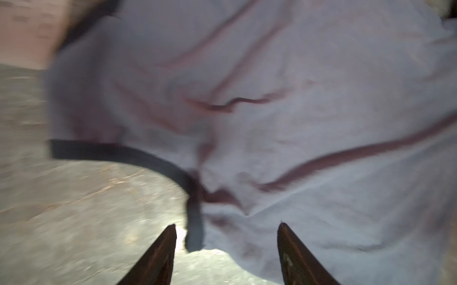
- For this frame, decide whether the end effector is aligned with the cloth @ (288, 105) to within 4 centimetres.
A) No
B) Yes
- A) No
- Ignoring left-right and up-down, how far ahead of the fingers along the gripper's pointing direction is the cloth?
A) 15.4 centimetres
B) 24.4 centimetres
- A) 15.4 centimetres
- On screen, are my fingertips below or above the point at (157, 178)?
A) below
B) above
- A) below
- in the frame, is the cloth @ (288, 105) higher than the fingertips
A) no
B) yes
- B) yes
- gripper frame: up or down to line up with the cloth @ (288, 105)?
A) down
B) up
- B) up
